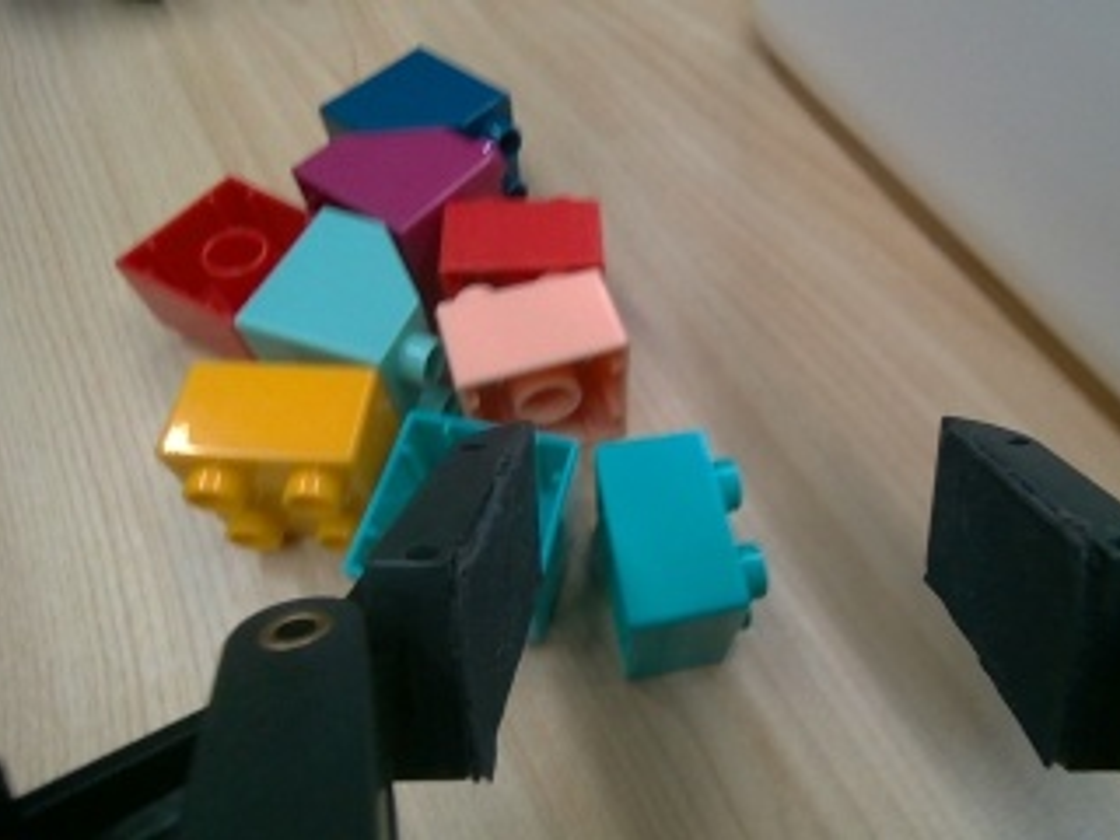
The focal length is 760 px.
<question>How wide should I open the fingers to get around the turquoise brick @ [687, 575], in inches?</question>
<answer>0.8 in</answer>
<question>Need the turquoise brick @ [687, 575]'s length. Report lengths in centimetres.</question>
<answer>3.9 cm</answer>
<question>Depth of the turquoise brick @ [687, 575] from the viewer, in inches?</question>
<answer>4.5 in</answer>
